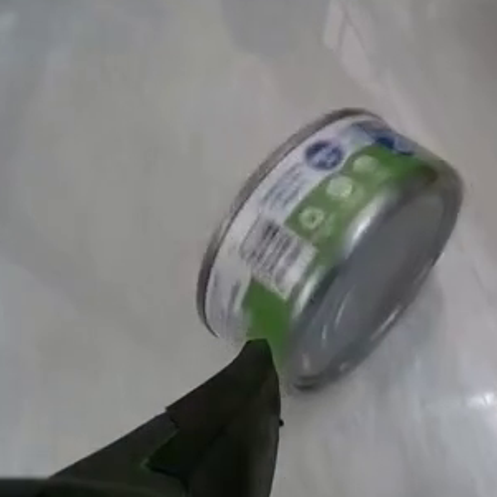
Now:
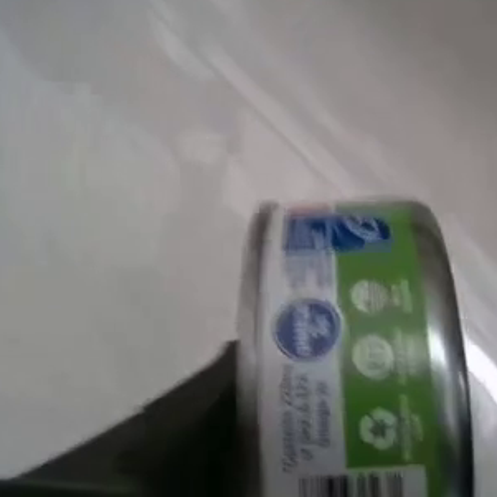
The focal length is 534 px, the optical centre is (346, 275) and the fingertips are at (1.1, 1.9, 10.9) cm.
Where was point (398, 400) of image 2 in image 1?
[331, 212]
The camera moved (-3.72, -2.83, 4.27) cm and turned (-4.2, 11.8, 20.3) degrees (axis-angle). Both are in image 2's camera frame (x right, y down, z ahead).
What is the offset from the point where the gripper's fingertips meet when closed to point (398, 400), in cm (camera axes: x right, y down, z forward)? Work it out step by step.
Same point in image 1: (331, 212)
Lens distortion: small
Without the rotation = (331, 212) rotated by (4.2, -11.8, -20.3) degrees = (191, 199)
Disparity in x = 191 - 398 = -207 px
Pixels from centre = 191 - 346 = -155 px
Depth = (focal length * move right - pixels from centre * move ahead) / disparity = (534 * (-3.72) - (-155) * 4.27) / (-207) = (-1986.48 - (-661.85)) / (-207) = -1324.63 / (-207) = 6.4 cm
Right of the camera = (x - centre x) * depth / focal length = (398 - 346) * 6.4 / 534 = 0.6 cm
Down from the camera = (y - centre y) * depth / focal length = (400 - 275) * 6.4 / 534 = 1.5 cm
From the fingertips = (right, down, depth) - fingertips = (0.6, 1.5, 6.4) - (1.1, 1.9, 10.9) = (-0.5, -0.4, -4.5) cm
Would closing now pinch that exact spot? no
